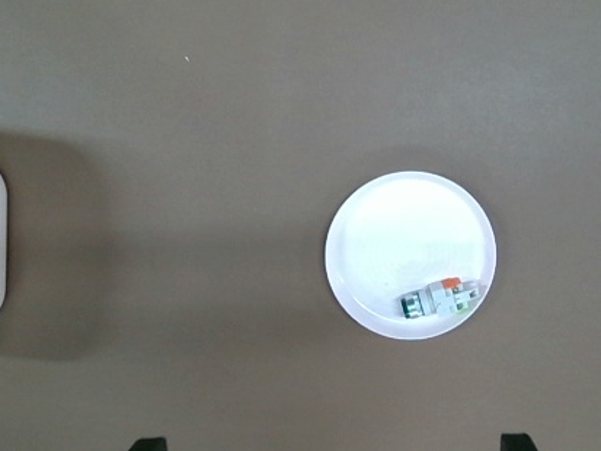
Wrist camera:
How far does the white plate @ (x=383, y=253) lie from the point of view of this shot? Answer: ~62.2 centimetres
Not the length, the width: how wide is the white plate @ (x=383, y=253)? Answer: ~18.5 centimetres
